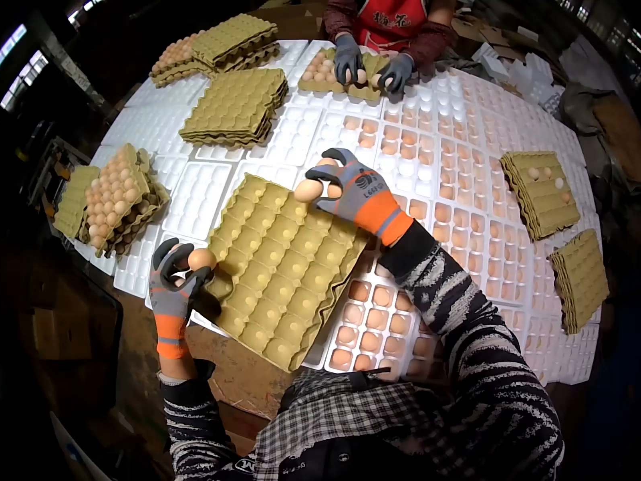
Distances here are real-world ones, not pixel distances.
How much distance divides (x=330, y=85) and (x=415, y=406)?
900 mm

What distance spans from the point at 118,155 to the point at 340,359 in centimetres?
90.9

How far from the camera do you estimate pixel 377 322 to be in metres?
0.587

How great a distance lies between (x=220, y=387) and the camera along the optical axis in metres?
1.256

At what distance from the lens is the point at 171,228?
2.123 feet

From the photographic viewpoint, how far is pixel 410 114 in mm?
718

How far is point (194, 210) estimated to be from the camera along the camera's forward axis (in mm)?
658

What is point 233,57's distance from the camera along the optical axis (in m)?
0.685

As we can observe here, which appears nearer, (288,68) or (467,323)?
(467,323)

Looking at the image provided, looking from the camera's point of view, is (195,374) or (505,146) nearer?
(195,374)

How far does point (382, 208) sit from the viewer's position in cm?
33.6

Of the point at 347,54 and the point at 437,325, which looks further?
the point at 347,54

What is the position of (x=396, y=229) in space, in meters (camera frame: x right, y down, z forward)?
(0.106, -0.016, 0.332)

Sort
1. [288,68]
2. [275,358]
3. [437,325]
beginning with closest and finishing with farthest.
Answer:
[437,325], [275,358], [288,68]

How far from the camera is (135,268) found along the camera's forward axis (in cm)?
62.3

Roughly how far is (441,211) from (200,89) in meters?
1.022

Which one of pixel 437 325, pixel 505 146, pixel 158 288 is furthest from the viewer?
pixel 505 146

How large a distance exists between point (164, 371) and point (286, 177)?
21.88 inches

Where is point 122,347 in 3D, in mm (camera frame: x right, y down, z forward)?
(-1540, 834, 1304)

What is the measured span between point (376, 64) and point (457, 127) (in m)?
0.378

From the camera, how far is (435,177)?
630 mm

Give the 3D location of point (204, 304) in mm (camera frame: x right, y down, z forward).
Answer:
(-213, 117, 403)

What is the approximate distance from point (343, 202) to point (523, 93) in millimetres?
1916
